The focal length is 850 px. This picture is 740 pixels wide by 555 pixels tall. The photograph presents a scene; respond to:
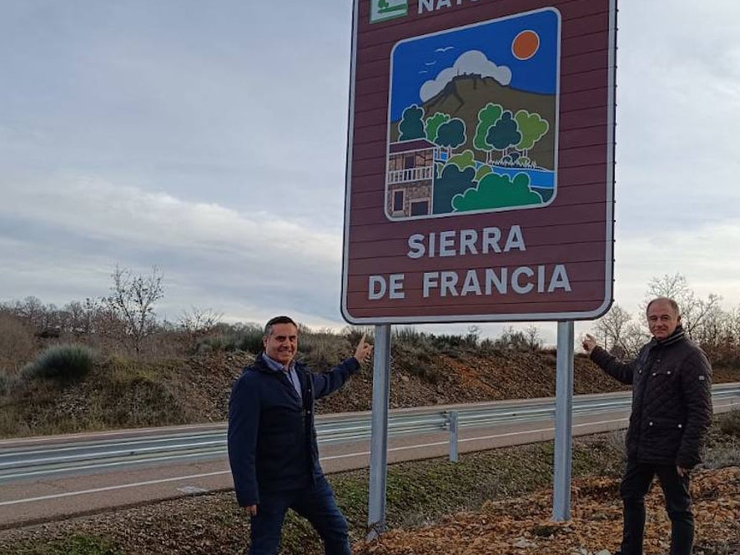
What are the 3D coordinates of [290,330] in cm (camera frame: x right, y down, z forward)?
(-47, 31, 511)

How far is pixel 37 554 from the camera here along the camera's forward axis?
7.05 m

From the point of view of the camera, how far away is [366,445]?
589 inches

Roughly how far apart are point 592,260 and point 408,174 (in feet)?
6.30

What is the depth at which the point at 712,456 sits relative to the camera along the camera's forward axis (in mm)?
10415

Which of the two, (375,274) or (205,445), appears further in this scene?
(205,445)

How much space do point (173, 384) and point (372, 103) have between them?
14.7m

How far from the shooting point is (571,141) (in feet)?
21.5

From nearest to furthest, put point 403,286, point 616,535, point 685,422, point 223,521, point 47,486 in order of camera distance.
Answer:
point 685,422, point 616,535, point 403,286, point 223,521, point 47,486

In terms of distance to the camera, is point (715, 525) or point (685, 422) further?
point (715, 525)

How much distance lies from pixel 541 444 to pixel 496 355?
63.9ft

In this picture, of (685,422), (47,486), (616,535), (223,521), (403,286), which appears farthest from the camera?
(47,486)

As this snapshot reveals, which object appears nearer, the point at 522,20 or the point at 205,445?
the point at 522,20

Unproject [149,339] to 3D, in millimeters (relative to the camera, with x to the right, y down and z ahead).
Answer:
(-7458, 2092, 29253)

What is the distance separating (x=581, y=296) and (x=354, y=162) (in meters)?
2.58

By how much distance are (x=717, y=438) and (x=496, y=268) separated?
824 cm

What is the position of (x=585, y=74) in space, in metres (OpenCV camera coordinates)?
(1.68, -1.58, 6.55)

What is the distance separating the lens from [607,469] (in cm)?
1176

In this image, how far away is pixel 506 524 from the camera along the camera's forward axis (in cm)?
681

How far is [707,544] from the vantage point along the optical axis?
6.13 meters

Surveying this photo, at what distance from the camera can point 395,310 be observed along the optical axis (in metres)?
7.34

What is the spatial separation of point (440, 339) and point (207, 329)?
9.80 m

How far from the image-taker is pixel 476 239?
6.96 m
